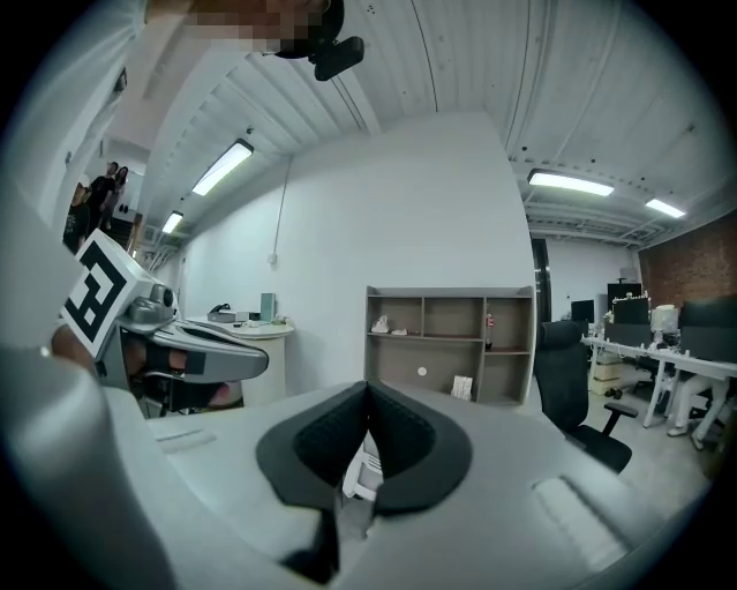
Along the camera's viewing axis, point x=230, y=376 is 11.2 centimeters out.
Looking through the camera, point x=465, y=319 is about 88.9 centimeters away.
For point x=246, y=253 versus point x=437, y=312, closer to the camera is point x=437, y=312.
Point x=331, y=186 appears at a camera distance of 130.9 centimeters.
The camera sees point x=418, y=260 at a depth of 102.2 centimeters.
The camera is separated from point x=248, y=365 by 12.1 centimeters.
